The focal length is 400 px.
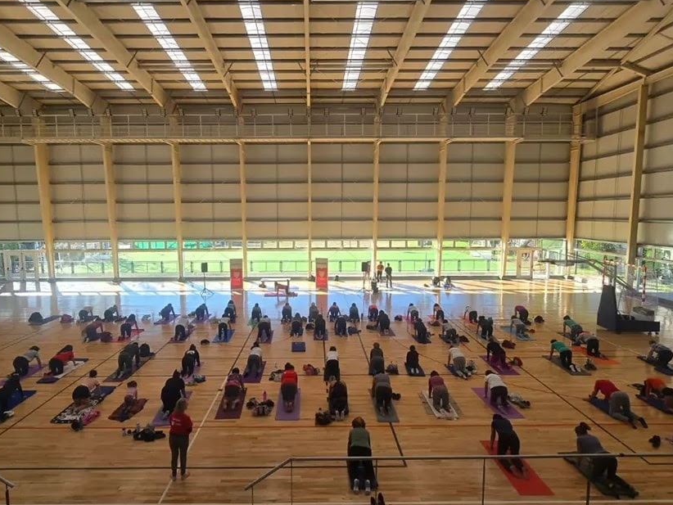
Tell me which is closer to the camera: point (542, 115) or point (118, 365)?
point (118, 365)

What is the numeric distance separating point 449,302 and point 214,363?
50.1ft

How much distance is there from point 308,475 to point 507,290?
77.0ft

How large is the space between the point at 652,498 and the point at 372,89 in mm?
26013

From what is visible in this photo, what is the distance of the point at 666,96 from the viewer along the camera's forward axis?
940 inches

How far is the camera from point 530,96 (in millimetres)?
27469

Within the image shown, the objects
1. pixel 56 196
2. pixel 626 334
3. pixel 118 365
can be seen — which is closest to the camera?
pixel 118 365

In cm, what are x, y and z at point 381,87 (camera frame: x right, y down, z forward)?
(305, -1140, 2710)

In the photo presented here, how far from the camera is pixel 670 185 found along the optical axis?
23.9 meters

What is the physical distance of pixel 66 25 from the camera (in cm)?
1772

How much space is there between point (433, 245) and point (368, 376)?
20.6 m

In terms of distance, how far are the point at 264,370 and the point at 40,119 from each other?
2703 cm

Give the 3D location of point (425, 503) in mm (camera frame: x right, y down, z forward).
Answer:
(1562, 4450, 7299)

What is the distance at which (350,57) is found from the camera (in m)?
22.4

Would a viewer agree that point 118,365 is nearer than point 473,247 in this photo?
Yes

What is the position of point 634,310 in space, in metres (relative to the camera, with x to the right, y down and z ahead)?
(15.46, 2.98, 21.42)

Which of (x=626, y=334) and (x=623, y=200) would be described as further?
(x=623, y=200)

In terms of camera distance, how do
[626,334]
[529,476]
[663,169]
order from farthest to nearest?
[663,169], [626,334], [529,476]

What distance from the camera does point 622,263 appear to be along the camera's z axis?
26.6 m

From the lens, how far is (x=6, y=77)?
23562 millimetres

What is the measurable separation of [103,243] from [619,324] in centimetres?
3349

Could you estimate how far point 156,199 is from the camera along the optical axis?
3005 cm

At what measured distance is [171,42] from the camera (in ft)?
65.6
